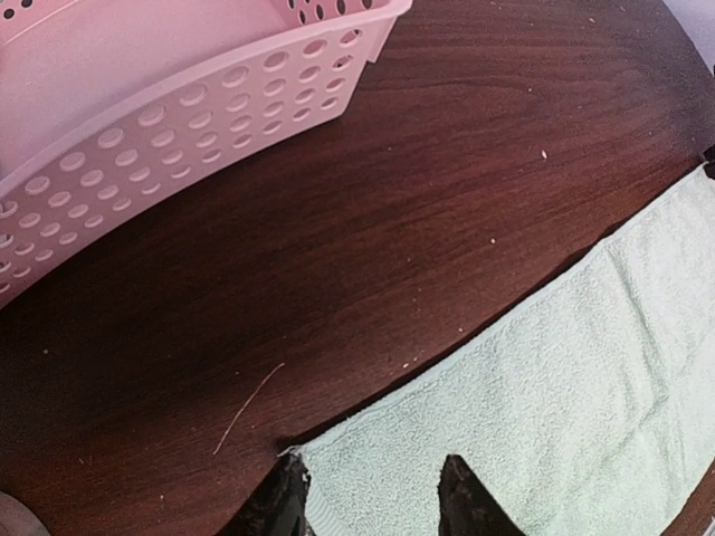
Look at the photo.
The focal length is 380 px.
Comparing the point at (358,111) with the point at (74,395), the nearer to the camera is the point at (74,395).
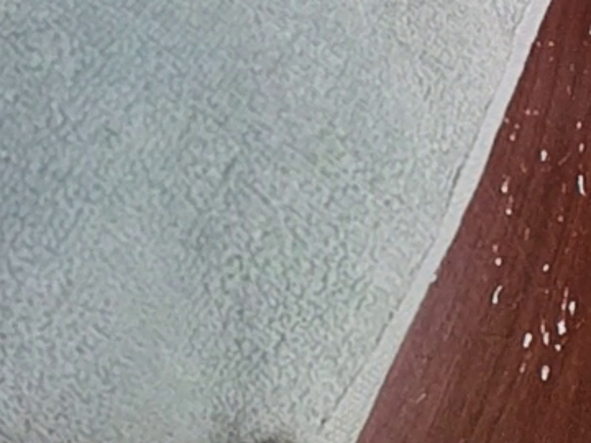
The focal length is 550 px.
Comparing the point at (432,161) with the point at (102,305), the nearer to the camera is the point at (102,305).
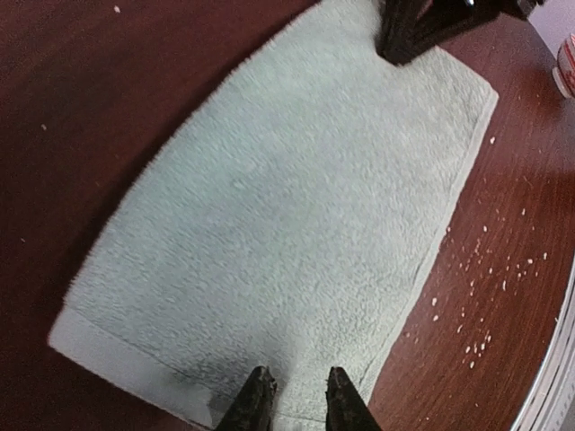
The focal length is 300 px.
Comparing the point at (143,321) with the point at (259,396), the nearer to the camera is the point at (259,396).
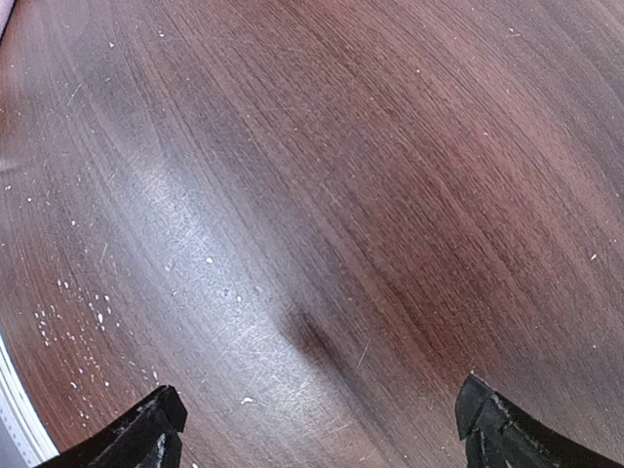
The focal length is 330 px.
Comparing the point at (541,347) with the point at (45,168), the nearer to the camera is the point at (541,347).
